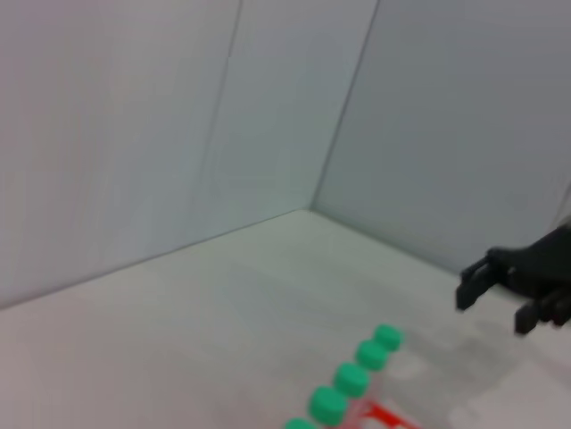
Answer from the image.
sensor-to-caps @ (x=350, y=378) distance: 13 inches
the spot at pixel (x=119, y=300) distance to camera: 21 inches
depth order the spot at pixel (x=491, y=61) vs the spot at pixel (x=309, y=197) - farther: the spot at pixel (x=309, y=197)
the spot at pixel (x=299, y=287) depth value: 27 inches
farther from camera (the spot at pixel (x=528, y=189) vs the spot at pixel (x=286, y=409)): the spot at pixel (x=528, y=189)
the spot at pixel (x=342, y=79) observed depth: 36 inches
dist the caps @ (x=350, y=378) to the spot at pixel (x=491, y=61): 27 inches
